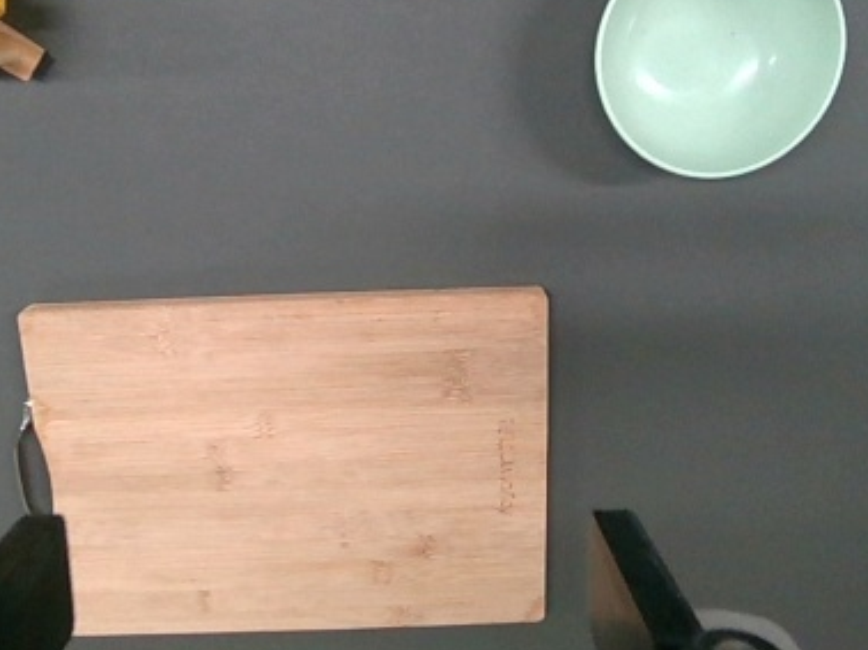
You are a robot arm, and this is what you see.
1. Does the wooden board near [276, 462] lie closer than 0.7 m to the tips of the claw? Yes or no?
yes
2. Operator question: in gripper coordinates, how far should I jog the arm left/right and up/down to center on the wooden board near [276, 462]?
left: 0.063 m, then down: 0.124 m
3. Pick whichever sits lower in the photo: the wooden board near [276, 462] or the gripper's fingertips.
the gripper's fingertips
